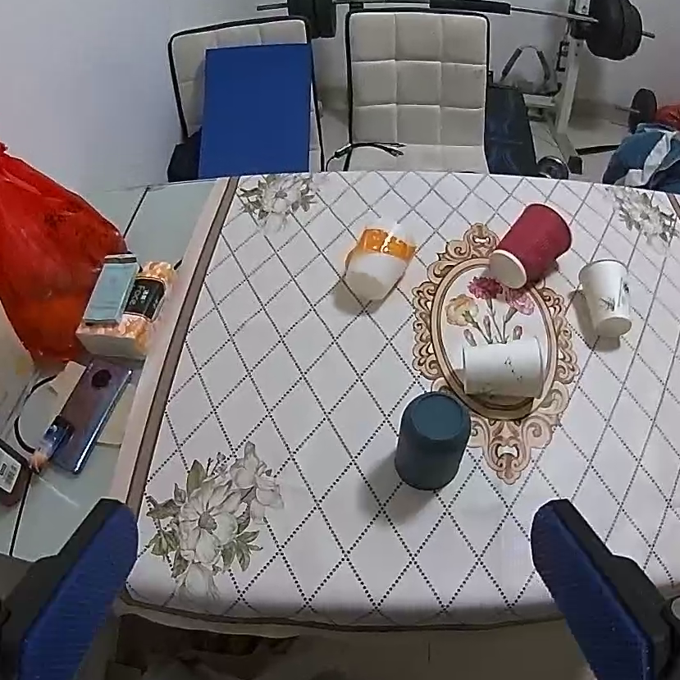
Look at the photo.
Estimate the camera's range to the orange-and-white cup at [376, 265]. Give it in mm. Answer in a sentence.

Measured from the camera, the orange-and-white cup at [376, 265] is 615 mm away.

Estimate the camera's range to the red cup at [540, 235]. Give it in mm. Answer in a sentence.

Measured from the camera, the red cup at [540, 235] is 618 mm away.

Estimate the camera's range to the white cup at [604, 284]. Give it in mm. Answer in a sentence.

Measured from the camera, the white cup at [604, 284] is 580 mm away.

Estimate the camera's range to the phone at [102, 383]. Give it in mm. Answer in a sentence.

Measured from the camera, the phone at [102, 383] is 605 mm away.

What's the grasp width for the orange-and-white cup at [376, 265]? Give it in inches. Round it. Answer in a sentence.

The orange-and-white cup at [376, 265] is roughly 3 in across.

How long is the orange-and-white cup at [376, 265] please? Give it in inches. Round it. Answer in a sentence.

At its longest, the orange-and-white cup at [376, 265] measures roughly 4 in.

